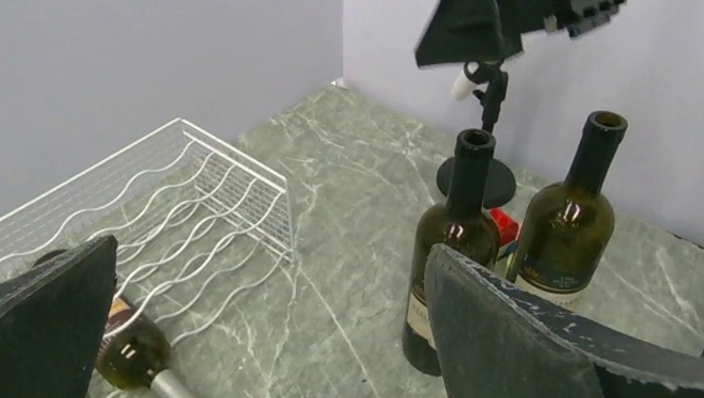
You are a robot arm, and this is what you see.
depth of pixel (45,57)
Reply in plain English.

Seen from the camera, pixel (45,57) lies at a depth of 59.5cm.

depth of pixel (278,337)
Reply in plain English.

Seen from the camera, pixel (278,337) lies at a depth of 62.4cm.

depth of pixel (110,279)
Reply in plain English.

Seen from the camera, pixel (110,279) lies at a depth of 14.1cm.

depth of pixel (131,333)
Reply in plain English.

Seen from the camera, pixel (131,333) lies at a depth of 53.5cm.

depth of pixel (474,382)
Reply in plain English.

Seen from the camera, pixel (474,382) lies at a depth of 11.6cm.

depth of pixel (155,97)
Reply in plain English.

Seen from the camera, pixel (155,97) lies at a depth of 74.8cm.

